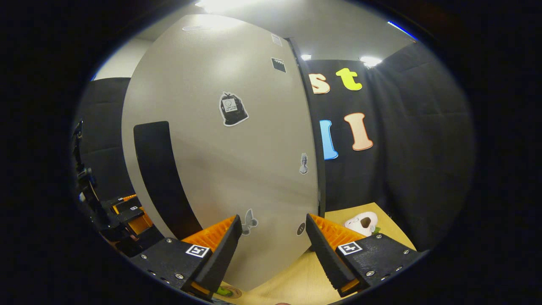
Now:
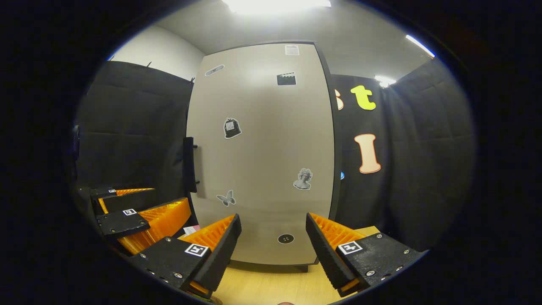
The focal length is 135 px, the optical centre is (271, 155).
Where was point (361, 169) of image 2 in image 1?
[354, 147]
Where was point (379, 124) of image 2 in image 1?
[367, 103]
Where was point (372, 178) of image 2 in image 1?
[366, 154]
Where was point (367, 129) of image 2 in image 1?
[355, 109]
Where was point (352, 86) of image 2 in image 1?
[337, 69]
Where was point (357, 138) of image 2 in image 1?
[346, 118]
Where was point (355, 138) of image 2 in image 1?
[345, 117]
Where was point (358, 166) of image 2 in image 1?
[350, 144]
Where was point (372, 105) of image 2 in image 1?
[359, 85]
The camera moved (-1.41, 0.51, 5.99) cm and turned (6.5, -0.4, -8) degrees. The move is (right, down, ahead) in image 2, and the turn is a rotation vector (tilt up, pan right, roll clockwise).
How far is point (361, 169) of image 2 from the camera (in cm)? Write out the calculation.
In image 1: (354, 147)
Lens distortion: too large to triangulate
Depth ~ 73.5 cm
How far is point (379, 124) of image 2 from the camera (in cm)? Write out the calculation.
In image 1: (367, 103)
Lens distortion: too large to triangulate
Depth ~ 74.7 cm
